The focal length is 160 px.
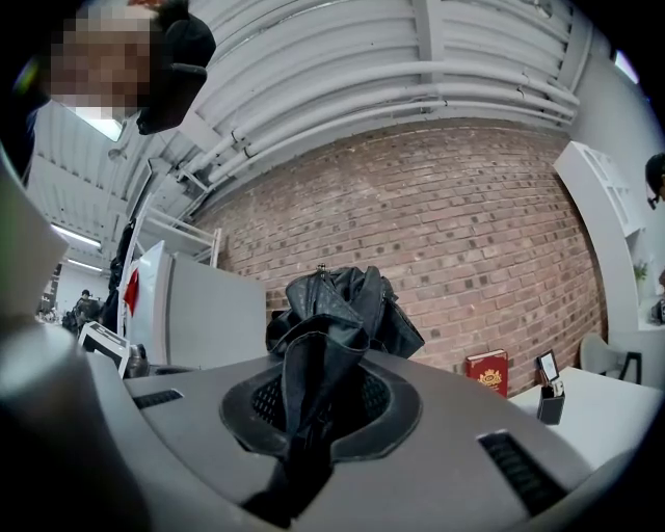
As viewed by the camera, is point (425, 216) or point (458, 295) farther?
point (425, 216)

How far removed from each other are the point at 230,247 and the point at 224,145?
0.779 m

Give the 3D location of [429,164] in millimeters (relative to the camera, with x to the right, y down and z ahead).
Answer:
(593, -608, 748)

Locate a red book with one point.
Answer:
(487, 371)

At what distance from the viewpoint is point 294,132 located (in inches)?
35.18

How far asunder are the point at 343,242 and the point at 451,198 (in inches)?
24.67

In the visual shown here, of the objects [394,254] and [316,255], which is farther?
[316,255]

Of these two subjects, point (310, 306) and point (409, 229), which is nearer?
point (310, 306)

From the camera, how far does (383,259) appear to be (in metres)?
0.718

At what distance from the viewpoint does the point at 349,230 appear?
811 millimetres

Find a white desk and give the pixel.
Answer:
(597, 417)

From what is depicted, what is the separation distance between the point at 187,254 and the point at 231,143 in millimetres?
970

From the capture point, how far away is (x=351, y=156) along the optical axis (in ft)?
3.082

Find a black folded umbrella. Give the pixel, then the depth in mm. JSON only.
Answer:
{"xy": [338, 307], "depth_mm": 96}

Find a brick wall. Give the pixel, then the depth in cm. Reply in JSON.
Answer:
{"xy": [468, 230], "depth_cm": 61.0}

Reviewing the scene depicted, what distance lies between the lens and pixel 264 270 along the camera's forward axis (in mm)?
934

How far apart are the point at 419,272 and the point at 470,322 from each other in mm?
320

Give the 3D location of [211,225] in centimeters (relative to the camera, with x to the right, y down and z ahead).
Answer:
(-115.4, -40.1, 130.7)

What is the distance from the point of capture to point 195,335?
1.310 feet

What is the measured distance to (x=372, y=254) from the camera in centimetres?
74.2

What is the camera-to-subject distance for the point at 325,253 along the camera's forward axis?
2.699 ft
